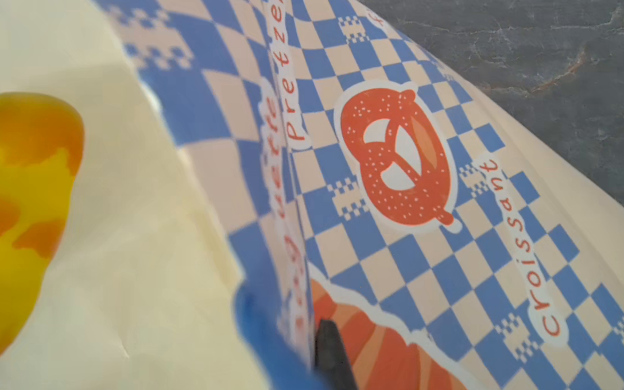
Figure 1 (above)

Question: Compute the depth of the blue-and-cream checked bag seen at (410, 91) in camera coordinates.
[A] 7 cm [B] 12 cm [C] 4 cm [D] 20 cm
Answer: [D] 20 cm

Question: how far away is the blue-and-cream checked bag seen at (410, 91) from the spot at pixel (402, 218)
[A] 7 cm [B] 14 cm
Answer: [A] 7 cm

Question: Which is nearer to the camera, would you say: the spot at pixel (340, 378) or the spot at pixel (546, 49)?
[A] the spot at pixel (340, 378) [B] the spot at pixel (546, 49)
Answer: [A] the spot at pixel (340, 378)

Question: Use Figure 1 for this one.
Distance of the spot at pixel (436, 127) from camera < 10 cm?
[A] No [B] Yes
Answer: [A] No

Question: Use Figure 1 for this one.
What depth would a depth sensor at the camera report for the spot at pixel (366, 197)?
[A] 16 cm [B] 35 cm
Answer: [A] 16 cm

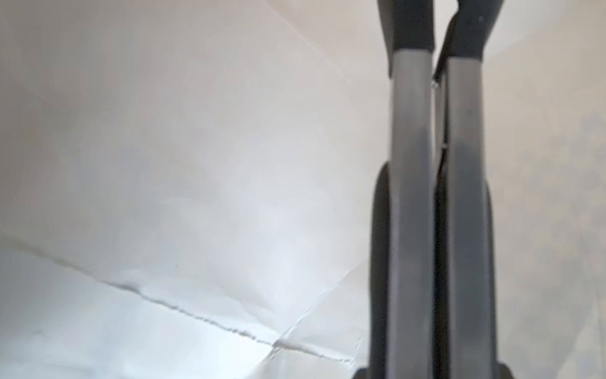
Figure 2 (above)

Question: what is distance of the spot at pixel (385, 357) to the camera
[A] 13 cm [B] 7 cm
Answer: [B] 7 cm

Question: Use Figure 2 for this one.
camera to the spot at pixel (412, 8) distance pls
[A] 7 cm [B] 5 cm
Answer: [A] 7 cm

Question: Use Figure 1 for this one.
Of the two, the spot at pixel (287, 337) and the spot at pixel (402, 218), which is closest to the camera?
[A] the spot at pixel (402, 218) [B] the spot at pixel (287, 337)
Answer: [B] the spot at pixel (287, 337)

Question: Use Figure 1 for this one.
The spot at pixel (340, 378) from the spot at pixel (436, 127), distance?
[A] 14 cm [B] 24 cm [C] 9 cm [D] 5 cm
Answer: [A] 14 cm

